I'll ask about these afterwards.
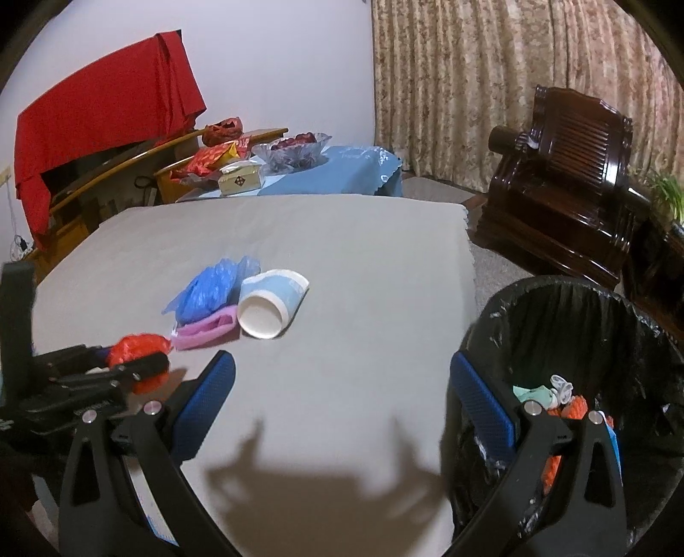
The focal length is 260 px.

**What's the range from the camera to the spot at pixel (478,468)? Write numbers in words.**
eleven centimetres

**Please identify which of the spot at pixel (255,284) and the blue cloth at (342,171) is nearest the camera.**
the spot at pixel (255,284)

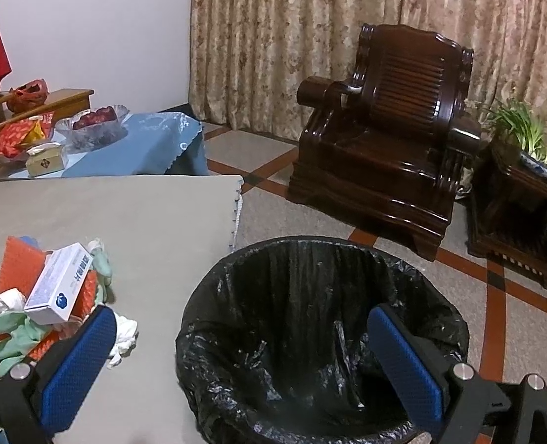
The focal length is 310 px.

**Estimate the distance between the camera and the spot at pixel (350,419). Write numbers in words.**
thirty-eight centimetres

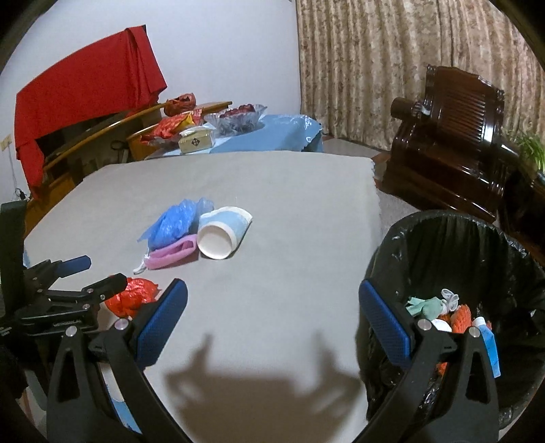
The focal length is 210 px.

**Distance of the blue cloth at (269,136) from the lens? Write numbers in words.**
sixty-nine centimetres

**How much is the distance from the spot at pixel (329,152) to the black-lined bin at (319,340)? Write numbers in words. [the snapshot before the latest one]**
one hundred four centimetres

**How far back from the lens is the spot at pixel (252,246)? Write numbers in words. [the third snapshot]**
twenty-eight centimetres

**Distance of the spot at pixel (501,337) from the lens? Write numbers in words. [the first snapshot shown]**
nineteen centimetres

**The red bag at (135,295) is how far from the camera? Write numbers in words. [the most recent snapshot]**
nineteen centimetres

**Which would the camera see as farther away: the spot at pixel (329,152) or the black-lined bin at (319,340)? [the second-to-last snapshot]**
the spot at pixel (329,152)

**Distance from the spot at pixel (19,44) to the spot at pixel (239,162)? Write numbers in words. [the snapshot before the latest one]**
one hundred sixty-nine centimetres

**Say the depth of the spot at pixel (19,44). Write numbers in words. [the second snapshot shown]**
one hundred nine centimetres

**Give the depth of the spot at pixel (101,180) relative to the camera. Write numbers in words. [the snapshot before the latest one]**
sixty-five centimetres

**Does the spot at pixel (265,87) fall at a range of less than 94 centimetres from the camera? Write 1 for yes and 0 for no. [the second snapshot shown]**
0

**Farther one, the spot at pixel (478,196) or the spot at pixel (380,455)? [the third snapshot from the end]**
the spot at pixel (478,196)

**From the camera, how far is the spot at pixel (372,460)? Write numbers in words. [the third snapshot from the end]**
sixteen centimetres

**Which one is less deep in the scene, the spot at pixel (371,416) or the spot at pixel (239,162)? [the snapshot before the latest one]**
the spot at pixel (371,416)

